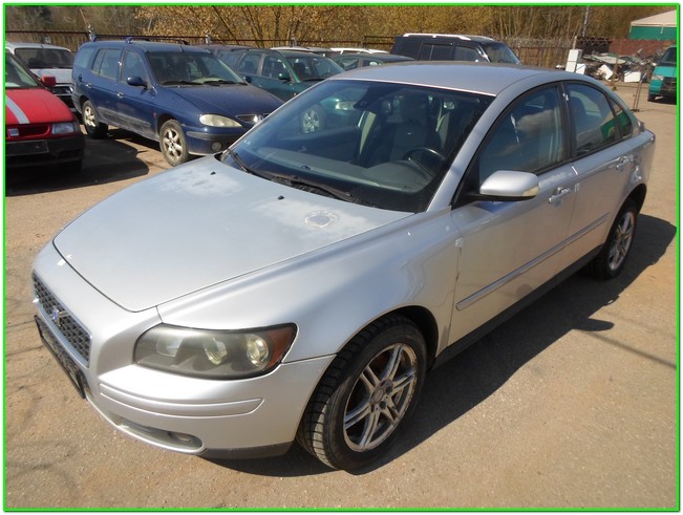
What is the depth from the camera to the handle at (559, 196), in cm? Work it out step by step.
Edges: (566, 187), (550, 203)
Physical size across the line of sight ≈ 11.4 cm
Size in the image = √((566 − 550)² + (203 − 187)²) = 23 px
Focal length ≈ 490 px
Distance from the camera = focal length × physical size / size in the image = 490 × 11.4 / 23 = 242.9 cm
